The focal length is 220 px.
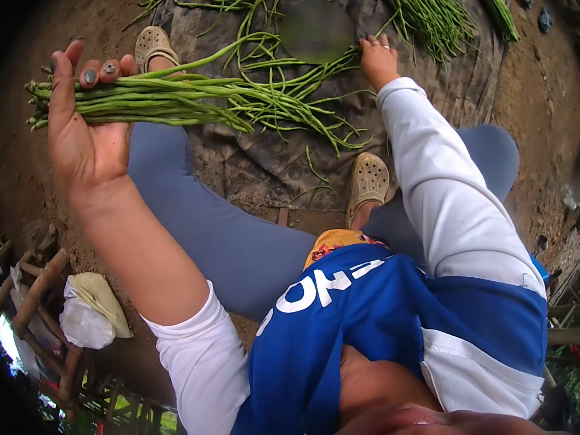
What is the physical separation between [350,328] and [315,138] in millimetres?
490

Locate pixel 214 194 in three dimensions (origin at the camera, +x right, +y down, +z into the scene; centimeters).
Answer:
(-10.9, -3.2, 30.4)

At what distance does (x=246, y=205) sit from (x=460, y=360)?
597mm

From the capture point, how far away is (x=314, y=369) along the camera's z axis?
6.32 inches

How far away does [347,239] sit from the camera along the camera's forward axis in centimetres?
38.1

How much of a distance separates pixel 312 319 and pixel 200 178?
0.515 meters

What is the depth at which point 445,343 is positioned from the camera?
4.33 inches

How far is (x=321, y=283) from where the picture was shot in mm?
262

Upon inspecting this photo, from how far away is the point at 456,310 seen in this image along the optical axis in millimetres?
122

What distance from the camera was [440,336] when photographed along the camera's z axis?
0.114 m

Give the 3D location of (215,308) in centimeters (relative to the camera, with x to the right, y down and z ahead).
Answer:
(-9.9, 11.7, 26.1)

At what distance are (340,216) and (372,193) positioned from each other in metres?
0.151

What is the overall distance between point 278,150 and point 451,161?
0.444m

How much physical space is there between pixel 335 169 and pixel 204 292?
1.551 feet

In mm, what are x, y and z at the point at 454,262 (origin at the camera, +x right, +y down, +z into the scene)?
(141, 40, 151)

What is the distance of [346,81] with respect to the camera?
0.477 m

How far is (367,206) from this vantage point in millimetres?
553

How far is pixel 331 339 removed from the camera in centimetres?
18.0
